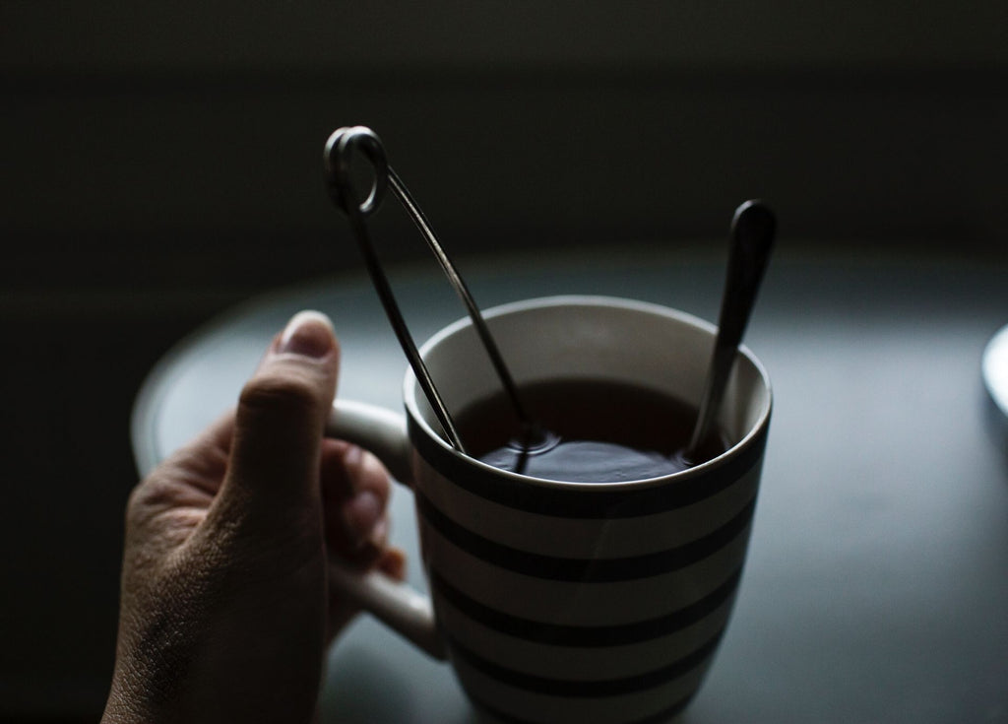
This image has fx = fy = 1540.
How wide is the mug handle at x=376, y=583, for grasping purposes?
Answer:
0.029 m
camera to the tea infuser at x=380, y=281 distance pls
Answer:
0.324 m
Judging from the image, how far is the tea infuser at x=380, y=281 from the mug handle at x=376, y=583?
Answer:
0.114 m
